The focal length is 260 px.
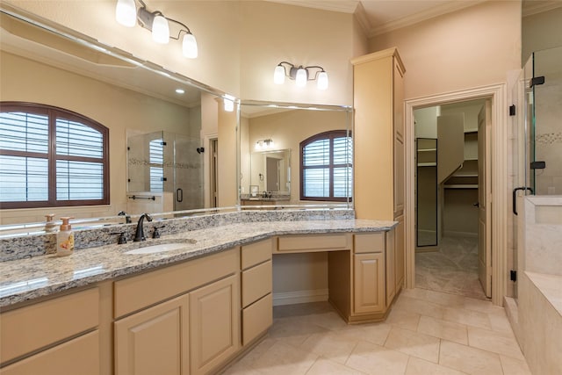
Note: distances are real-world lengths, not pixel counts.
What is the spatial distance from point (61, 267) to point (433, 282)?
346 centimetres

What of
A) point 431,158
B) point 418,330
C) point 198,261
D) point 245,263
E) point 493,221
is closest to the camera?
point 198,261

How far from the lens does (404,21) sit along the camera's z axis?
2.84m

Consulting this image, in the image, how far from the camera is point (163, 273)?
126 cm

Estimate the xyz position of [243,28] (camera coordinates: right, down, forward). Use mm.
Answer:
(-358, -1524, 2467)

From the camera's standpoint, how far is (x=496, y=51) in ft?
7.98

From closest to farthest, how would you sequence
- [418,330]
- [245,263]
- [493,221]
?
[245,263] < [418,330] < [493,221]

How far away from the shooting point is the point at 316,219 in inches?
102

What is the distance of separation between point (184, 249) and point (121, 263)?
0.31 meters

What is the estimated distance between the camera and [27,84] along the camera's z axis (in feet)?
4.15

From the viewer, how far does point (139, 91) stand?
175 cm

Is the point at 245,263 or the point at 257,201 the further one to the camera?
the point at 257,201

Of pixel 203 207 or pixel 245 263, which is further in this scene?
pixel 203 207

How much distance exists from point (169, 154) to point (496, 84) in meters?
2.99

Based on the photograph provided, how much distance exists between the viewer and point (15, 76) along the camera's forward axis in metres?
1.22

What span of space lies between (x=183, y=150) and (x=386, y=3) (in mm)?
2507

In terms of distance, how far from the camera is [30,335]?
2.85 feet

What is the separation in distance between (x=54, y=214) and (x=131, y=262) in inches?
22.8

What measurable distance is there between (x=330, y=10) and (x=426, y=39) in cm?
108

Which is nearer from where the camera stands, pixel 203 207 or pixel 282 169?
pixel 203 207

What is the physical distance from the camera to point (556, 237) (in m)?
1.73

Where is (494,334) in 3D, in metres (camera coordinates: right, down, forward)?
(1.67, 1.15, 2.01)

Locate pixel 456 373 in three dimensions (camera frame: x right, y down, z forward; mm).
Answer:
(1091, 1159, 1602)
